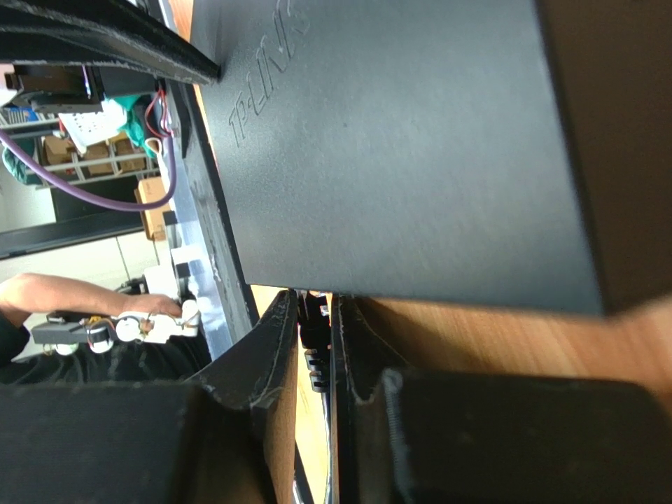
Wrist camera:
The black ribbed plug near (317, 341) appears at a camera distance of 13.6 centimetres.
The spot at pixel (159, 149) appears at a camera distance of 84.2 centimetres.
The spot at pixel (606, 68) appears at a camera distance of 3.6 centimetres.
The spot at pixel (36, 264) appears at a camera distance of 394.5 centimetres.
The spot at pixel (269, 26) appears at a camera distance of 9.2 centimetres.
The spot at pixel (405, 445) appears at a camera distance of 3.2 centimetres.
